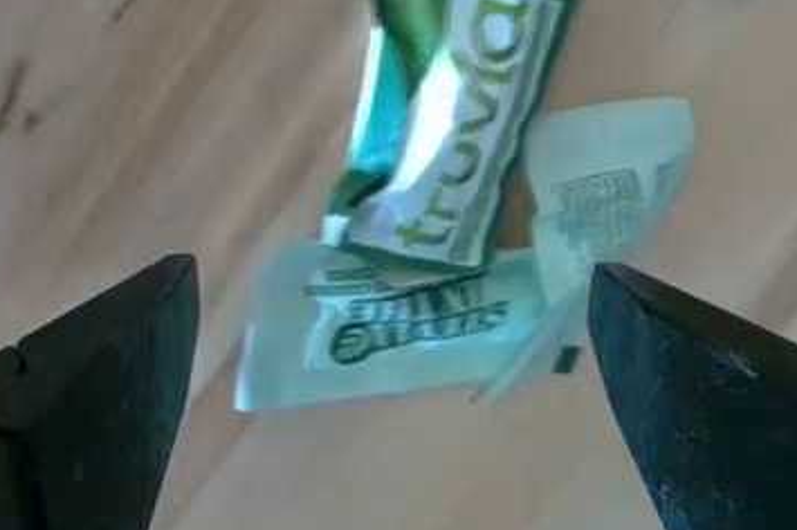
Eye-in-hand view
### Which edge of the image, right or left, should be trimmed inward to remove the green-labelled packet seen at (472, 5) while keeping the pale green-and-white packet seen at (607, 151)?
left

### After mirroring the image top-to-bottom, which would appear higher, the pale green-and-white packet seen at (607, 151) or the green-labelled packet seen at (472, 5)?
the pale green-and-white packet

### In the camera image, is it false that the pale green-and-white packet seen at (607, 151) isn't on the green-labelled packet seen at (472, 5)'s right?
yes

